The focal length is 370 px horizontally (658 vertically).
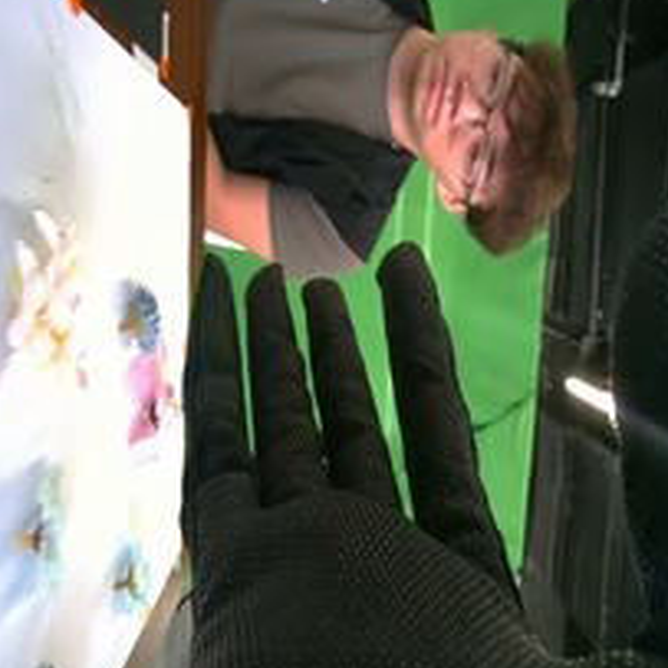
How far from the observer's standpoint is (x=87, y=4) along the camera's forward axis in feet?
0.811

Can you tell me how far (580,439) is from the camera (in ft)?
7.605

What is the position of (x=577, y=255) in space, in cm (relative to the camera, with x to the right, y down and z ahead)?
(172.3, -31.4, 256.4)

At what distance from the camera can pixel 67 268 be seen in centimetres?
23.9

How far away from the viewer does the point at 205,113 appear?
1.543ft

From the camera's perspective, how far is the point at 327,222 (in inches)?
26.81

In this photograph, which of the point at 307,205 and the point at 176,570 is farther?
the point at 307,205

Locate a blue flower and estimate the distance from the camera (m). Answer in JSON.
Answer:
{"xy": [139, 314], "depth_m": 0.307}

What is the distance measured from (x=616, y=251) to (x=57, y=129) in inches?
110.13

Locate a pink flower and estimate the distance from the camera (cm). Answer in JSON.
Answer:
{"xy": [149, 393], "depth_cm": 34.8}

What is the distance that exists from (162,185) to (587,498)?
8.631 ft

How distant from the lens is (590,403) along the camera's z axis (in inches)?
88.93

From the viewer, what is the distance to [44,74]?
8.47 inches

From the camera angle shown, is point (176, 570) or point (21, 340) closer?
point (21, 340)

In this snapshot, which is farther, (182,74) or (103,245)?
(182,74)

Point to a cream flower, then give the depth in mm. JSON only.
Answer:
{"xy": [44, 297], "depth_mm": 222}

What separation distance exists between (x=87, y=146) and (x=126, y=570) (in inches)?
7.81

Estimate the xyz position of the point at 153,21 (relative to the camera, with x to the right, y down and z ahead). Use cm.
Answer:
(-16.3, -15.9, 33.3)

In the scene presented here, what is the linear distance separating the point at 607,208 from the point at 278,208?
2504 millimetres

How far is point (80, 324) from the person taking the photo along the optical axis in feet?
0.832
